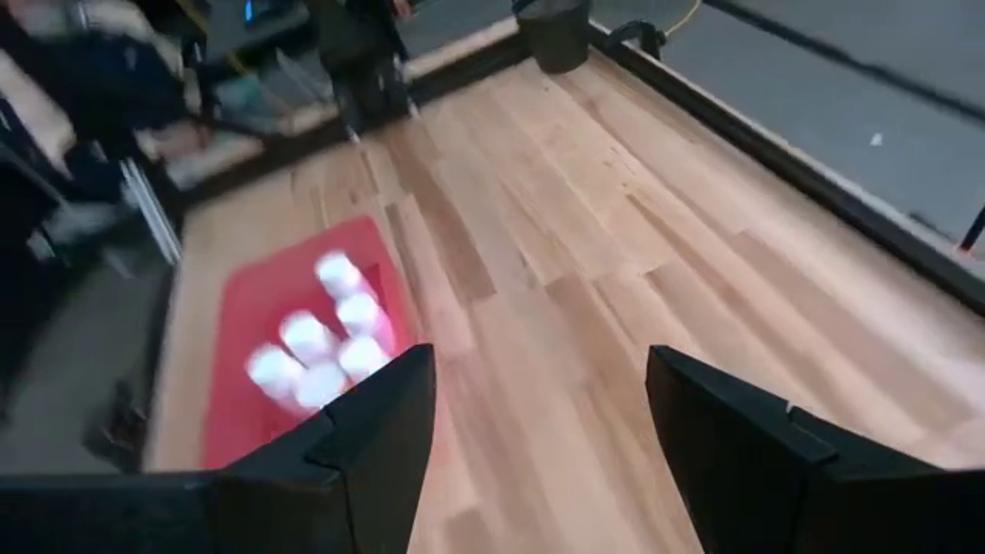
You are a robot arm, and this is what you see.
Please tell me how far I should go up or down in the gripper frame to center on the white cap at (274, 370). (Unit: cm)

Down: 17.9 cm.

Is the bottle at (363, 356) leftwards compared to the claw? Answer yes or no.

Yes.

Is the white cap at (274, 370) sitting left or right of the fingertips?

Left.

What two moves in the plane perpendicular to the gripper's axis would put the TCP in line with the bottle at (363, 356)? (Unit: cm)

Left: 12.8 cm; down: 15.8 cm.

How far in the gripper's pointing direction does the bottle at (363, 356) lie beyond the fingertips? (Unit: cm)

28.0 cm.

